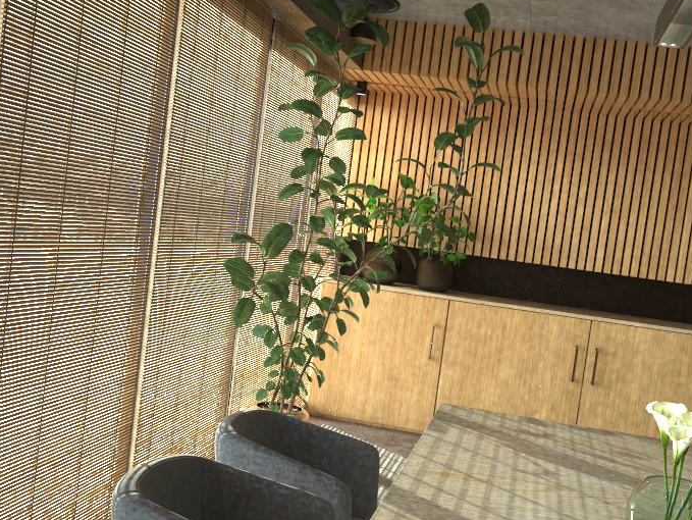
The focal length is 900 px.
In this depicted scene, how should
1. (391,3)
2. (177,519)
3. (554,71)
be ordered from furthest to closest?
(554,71) > (391,3) > (177,519)

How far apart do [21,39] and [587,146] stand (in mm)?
6049

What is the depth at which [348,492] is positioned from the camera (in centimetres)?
343

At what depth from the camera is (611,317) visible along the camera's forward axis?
7841 mm

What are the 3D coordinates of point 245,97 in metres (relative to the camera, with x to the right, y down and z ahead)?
(-0.62, -1.00, 5.61)

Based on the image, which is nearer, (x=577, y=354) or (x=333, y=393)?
(x=577, y=354)

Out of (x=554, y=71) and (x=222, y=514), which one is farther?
(x=554, y=71)

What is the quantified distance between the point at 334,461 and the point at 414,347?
4027 mm

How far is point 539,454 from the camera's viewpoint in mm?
3865

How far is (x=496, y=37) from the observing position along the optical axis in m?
7.32

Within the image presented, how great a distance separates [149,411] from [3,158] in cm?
193

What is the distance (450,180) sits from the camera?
854 cm

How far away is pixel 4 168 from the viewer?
10.7 ft

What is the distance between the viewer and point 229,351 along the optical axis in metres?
5.94

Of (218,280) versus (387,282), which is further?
(387,282)

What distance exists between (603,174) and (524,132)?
867 millimetres

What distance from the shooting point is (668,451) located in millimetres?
4248

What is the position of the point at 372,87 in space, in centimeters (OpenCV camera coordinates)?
(25, -160, 842)

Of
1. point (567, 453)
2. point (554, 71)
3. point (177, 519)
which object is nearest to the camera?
point (177, 519)

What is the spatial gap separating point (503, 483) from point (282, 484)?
823 mm

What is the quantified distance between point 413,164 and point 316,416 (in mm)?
2537

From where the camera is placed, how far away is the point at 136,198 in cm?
430

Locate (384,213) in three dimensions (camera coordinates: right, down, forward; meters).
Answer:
(0.36, -0.43, 8.47)
